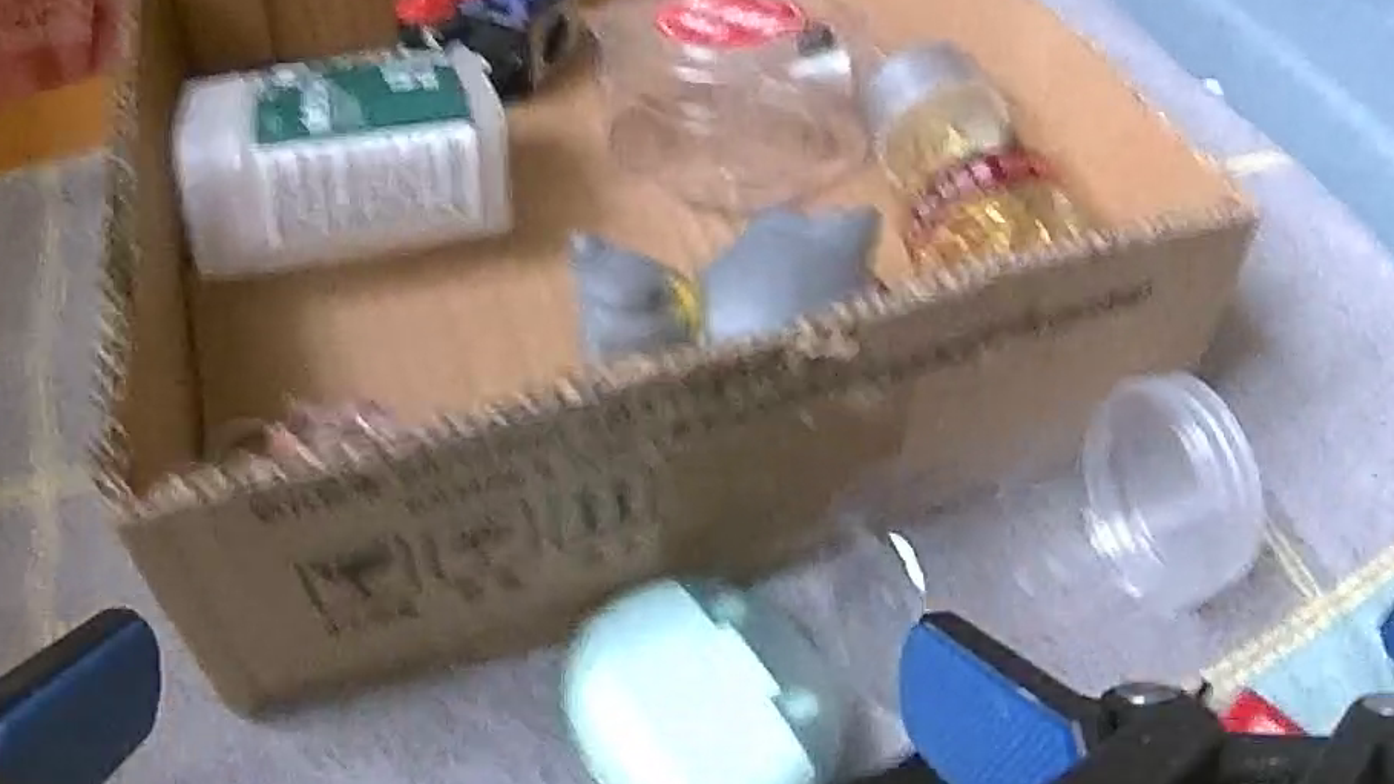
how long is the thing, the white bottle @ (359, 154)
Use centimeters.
8.2
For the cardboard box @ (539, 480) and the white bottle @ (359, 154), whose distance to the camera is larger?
white bottle
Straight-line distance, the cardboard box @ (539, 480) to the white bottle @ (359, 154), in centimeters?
11.0
